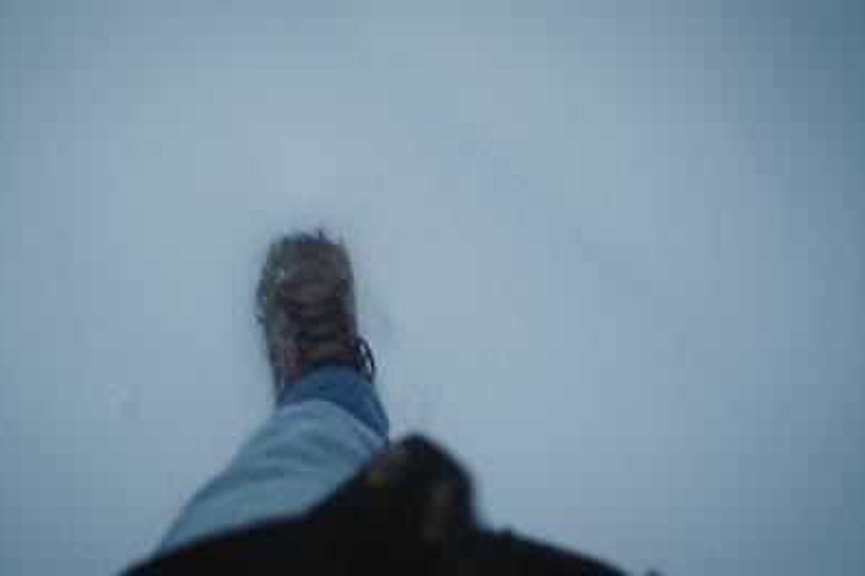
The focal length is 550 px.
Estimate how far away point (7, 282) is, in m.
0.64
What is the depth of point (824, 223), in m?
0.82
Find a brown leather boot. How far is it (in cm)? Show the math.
Location: (309, 308)
Edges: (298, 234), (320, 365)
Span in the image = √((320 − 298)² + (365 − 234)²) = 133 px
True span ≈ 17.8 cm
Distance = focal length × true span ÷ span in the image = 550 × 17.8 ÷ 133 = 73.6 cm
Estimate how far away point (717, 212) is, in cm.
84.1
